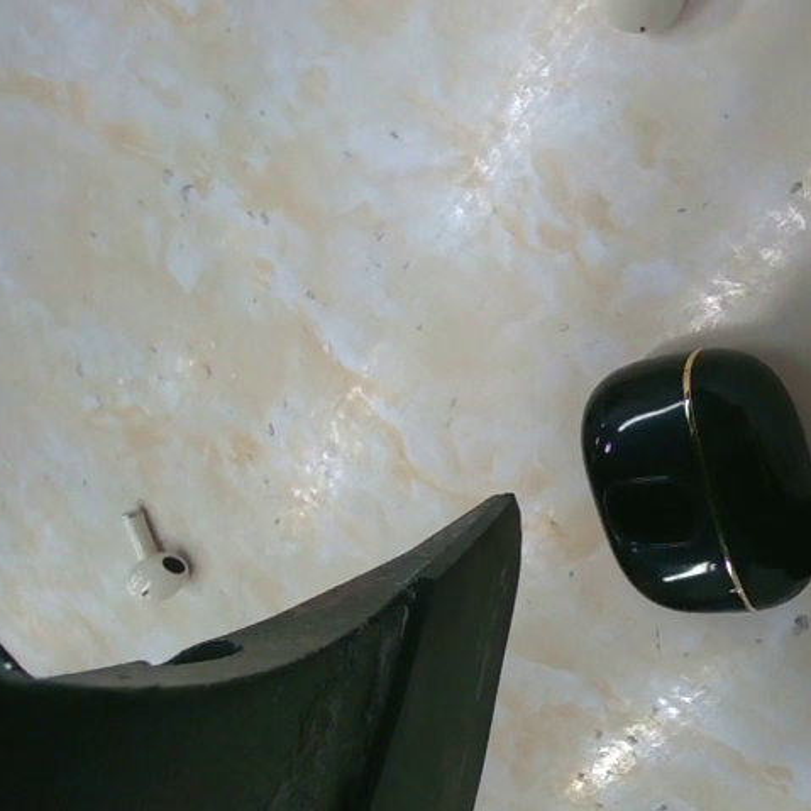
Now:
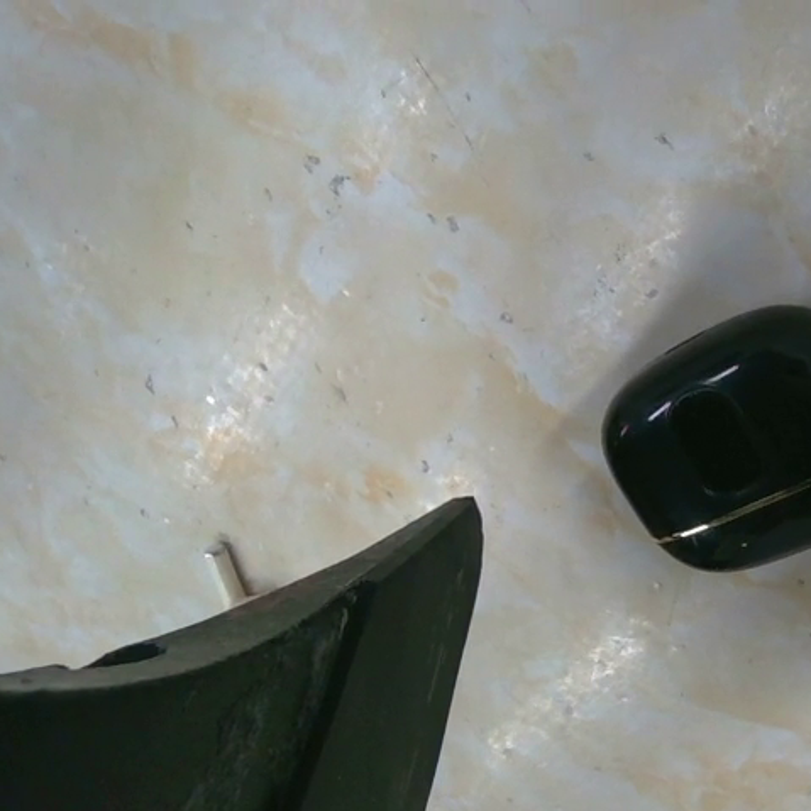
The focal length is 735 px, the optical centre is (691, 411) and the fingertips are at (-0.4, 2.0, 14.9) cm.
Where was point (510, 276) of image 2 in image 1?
[308, 259]
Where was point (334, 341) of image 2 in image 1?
[197, 323]
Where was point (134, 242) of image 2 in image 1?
[59, 251]
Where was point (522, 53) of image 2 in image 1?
[293, 74]
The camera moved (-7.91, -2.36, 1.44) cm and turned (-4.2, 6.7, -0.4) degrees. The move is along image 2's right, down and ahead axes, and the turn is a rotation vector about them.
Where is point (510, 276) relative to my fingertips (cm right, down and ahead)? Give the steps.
Match in image 1: (308, 259)
Lens distortion: small
Without the rotation = (308, 259) rotated by (4.2, -6.7, 0.4) degrees = (183, 185)
Parallax in x = 183 - 510 = -327 px
Pixels from centre = 183 - 691 = -508 px
Depth = (focal length × move right - pixels from centre × move ahead) / parallax = (735 × (-7.91) - (-508) × 1.44) / (-327) = (-5813.85 - (-731.52)) / (-327) = -5082.33 / (-327) = 15.5 cm
Right of the camera = (x - centre x) × depth / focal length = (510 - 691) × 15.5 / 735 = -3.8 cm
Down from the camera = (y - centre y) × depth / focal length = (276 - 411) × 15.5 / 735 = -2.8 cm
From the fingertips = (right, down, depth) - fingertips = (-3.8, -2.8, 15.5) - (-0.4, 2.0, 14.9) = (-3.4, -4.8, 0.6) cm
Between the fingers? no
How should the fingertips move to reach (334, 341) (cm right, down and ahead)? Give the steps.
Match in image 1: (197, 323)
Lens distortion: small
Without the rotation = (197, 323) rotated by (4.2, -6.7, 0.4) degrees = (54, 253)
Parallax in x = 54 - 334 = -280 px
Pixels from centre = 54 - 691 = -637 px
Depth = (focal length × move right - pixels from centre × move ahead) / parallax = (735 × (-7.91) - (-637) × 1.44) / (-280) = (-5813.85 - (-917.28)) / (-280) = -4896.57 / (-280) = 17.5 cm
Right of the camera = (x - centre x) × depth / focal length = (334 - 691) × 17.5 / 735 = -8.5 cm
Down from the camera = (y - centre y) × depth / focal length = (341 - 411) × 17.5 / 735 = -1.7 cm
From the fingertips = (right, down, depth) - fingertips = (-8.5, -1.7, 17.5) - (-0.4, 2.0, 14.9) = (-8.1, -3.7, 2.6) cm
Between the fingers? no
